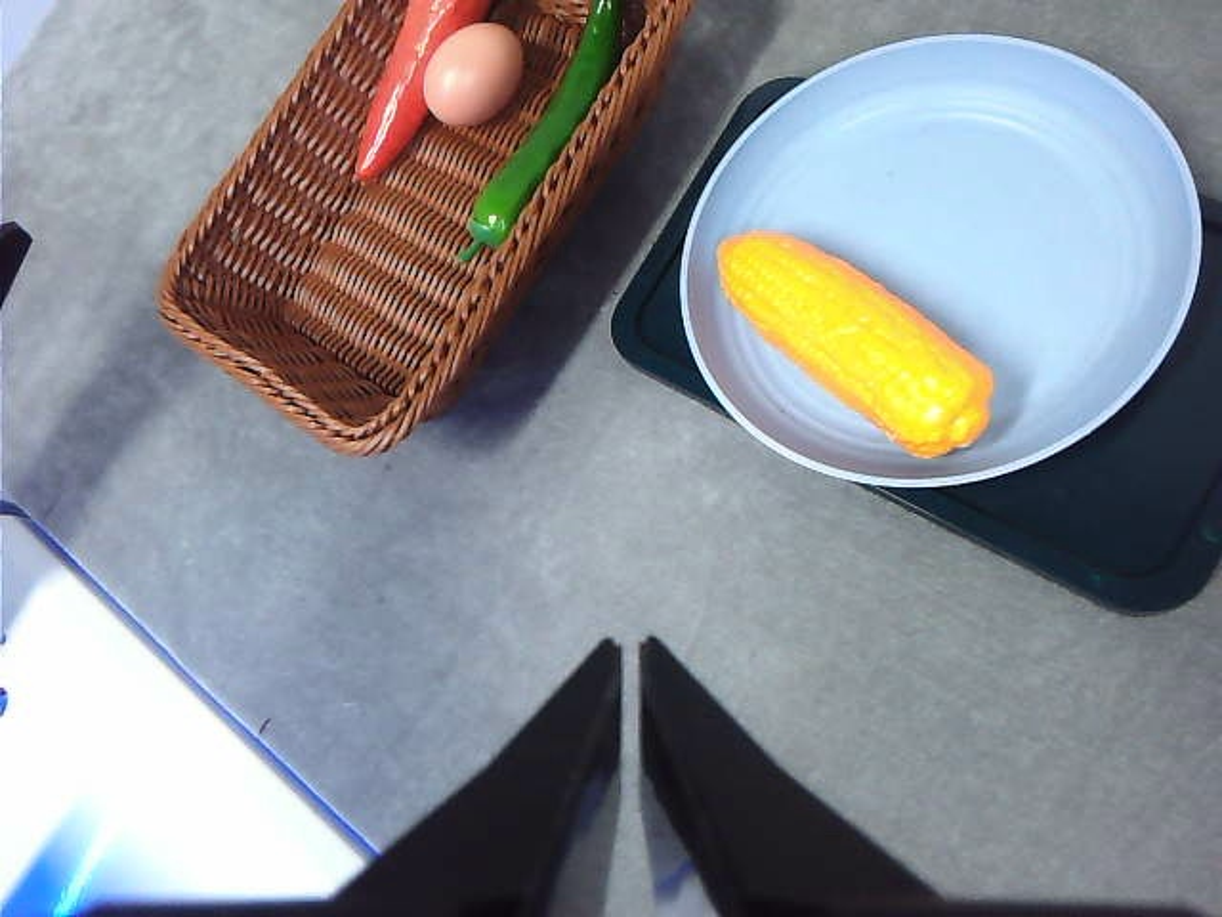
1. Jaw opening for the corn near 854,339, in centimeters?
4.4 cm
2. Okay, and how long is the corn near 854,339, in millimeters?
136 mm
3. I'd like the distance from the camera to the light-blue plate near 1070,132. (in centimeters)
35.7 cm
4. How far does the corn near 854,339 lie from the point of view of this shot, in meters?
0.331 m
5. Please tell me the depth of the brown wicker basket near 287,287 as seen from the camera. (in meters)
0.494 m
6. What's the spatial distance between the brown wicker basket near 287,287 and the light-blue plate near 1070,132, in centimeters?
40.3 cm
